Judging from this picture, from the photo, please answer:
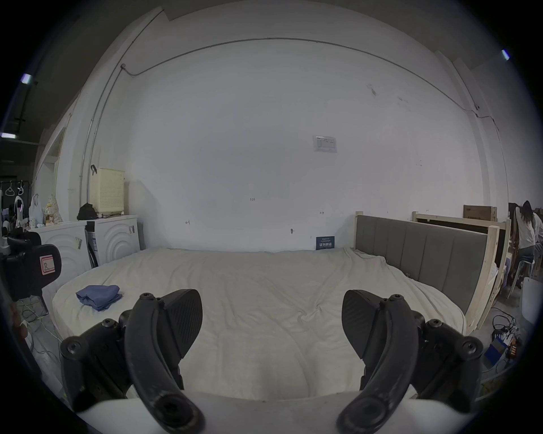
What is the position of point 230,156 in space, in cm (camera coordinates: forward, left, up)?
(137.1, 37.2, 54.9)

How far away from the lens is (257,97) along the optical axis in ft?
4.345

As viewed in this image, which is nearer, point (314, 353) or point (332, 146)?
point (314, 353)

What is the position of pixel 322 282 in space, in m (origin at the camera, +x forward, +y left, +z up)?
(0.727, -0.253, -0.326)

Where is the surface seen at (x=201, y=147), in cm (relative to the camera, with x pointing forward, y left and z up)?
(137.1, 68.1, 67.7)

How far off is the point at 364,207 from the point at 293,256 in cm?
83.1

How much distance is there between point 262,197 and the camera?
138.4 centimetres

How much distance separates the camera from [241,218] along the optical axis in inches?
55.06

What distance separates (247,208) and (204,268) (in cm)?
64.8

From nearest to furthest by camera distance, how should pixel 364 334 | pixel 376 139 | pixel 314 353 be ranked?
pixel 364 334 → pixel 314 353 → pixel 376 139

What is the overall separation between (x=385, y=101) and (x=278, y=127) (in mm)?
1408

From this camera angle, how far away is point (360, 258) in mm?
942

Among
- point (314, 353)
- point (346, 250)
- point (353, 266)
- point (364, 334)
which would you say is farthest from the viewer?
point (346, 250)

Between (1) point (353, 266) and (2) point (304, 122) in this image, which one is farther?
(2) point (304, 122)

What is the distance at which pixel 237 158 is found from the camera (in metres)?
1.370

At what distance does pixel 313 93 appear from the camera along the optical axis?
1.304 m

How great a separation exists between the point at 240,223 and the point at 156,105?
186.4 cm

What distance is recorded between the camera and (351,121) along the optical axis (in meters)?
1.312

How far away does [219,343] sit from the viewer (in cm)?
36.7

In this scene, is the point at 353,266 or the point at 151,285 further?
the point at 353,266

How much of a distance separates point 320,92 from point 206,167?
1.411 m

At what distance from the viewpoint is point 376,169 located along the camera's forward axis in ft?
4.372

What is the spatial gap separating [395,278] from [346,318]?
31.23 inches
